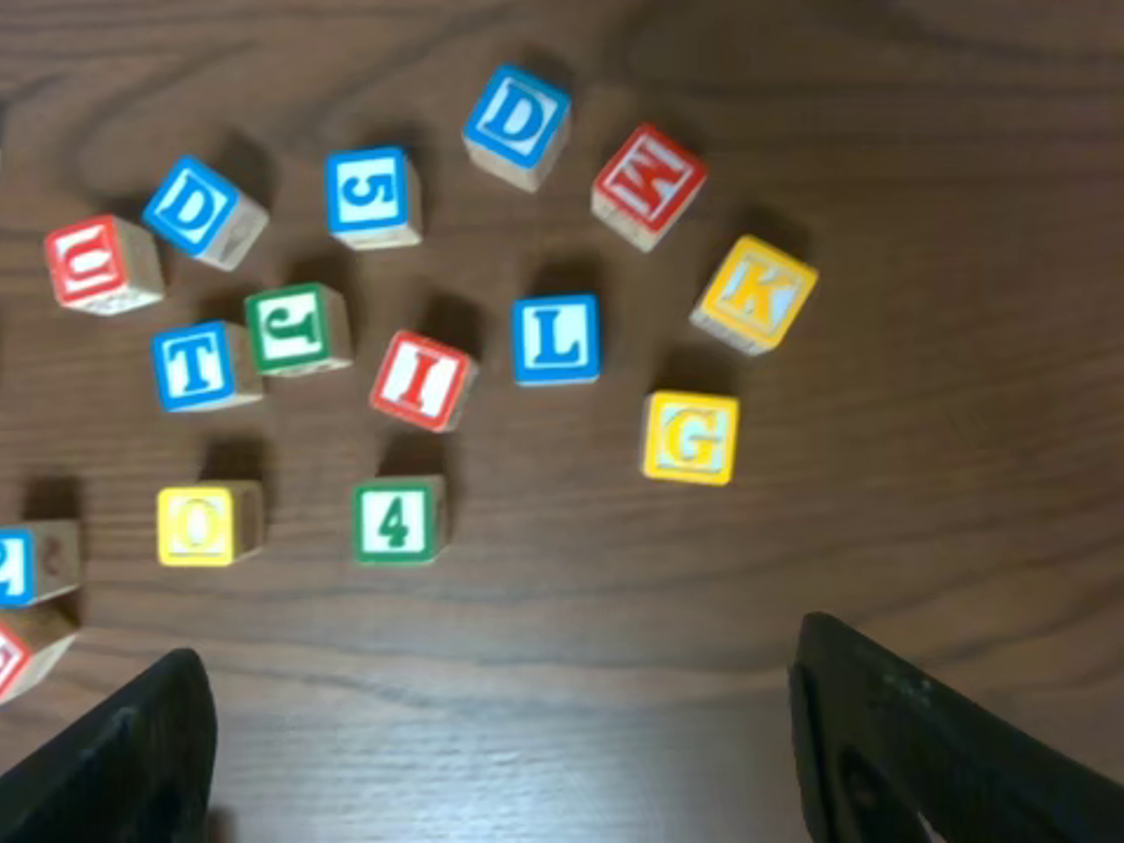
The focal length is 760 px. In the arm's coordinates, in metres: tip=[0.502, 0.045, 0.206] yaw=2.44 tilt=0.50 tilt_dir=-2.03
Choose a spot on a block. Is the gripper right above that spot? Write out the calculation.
Block: at (759, 289)
Spot straight below the gripper: (549, 534)
Error right in the picture: about 0.074 m
Error up in the picture: about 0.090 m
Picture right, in the arm's axes = (cos(yaw), sin(yaw)) = (cos(2.44), sin(2.44)) = (-0.764, 0.645)
Picture up, in the arm's axes = (-sin(yaw), cos(yaw)) = (-0.645, -0.764)
Move = error right * picture right + error up * picture up = 0.074 * (-0.764, 0.645) + 0.090 * (-0.645, -0.764) = (-0.115, -0.021) m
New position = tip + move = (0.502, 0.045) + (-0.115, -0.021) = (0.387, 0.024) m
Distance to move = sqrt((-0.115)^2 + (-0.021)^2) = 0.117 m
Lined up (within 0.02 m)? 0.117 >= 0.02, so no
